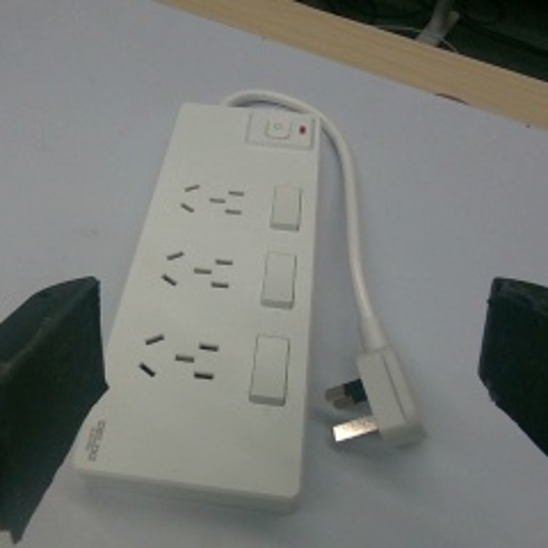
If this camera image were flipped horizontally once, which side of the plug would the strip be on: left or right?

right

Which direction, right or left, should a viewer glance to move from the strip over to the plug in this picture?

right

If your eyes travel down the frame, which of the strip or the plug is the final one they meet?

the plug

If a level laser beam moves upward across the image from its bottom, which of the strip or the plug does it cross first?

the plug

